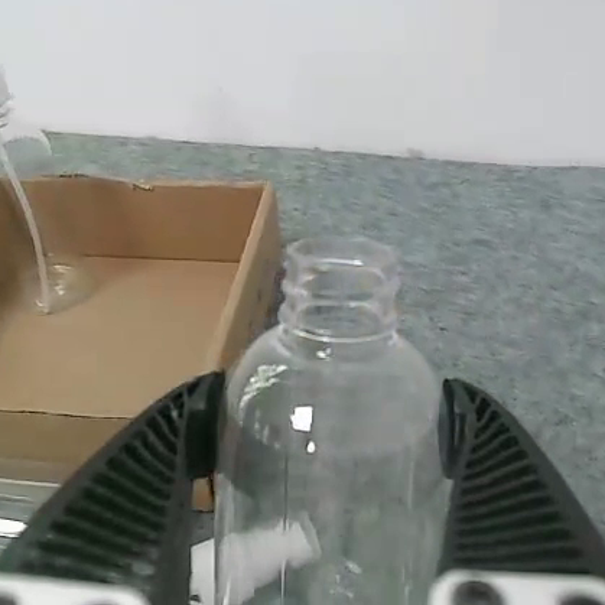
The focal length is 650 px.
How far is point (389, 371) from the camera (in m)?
0.12
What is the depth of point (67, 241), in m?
0.36
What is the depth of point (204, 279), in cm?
34.9
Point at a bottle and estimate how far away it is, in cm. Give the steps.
Location: (329, 451)
Edges: (223, 422), (436, 422)
Size in pixels = 436 − 223 = 213 px
Physical size ≈ 3.9 cm
Distance from the camera = focal length × physical size ÷ size in pixels = 650 × 3.9 ÷ 213 = 11.9 cm
